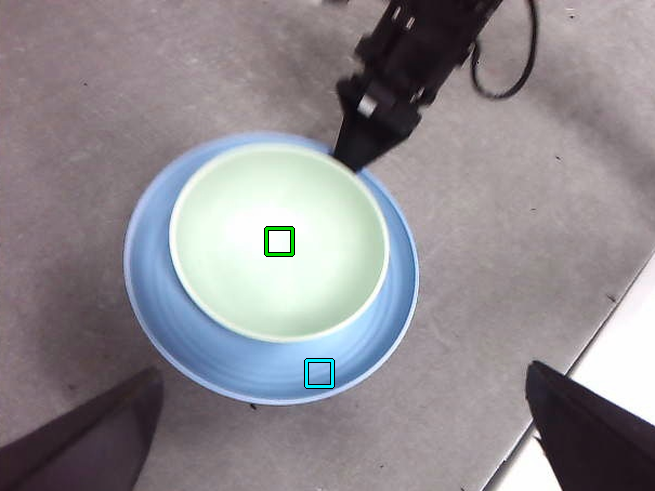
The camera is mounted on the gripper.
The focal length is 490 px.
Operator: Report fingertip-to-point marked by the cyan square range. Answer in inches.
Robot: ~8.0 inches
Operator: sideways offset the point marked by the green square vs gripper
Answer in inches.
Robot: 2.0 inches to the left
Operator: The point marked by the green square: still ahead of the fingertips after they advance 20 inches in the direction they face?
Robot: Nope
